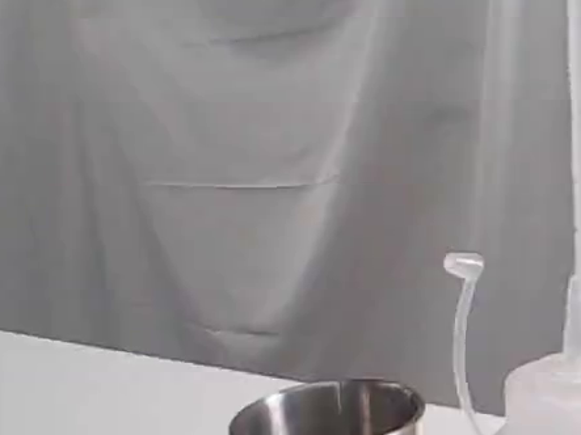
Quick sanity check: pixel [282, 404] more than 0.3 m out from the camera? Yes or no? Yes
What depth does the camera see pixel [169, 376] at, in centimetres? 99 cm
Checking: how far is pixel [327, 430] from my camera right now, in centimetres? 55 cm
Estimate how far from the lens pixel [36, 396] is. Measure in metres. 0.96 m
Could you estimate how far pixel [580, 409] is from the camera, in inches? 15 in
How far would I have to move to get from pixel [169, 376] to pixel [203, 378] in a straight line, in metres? 0.03 m
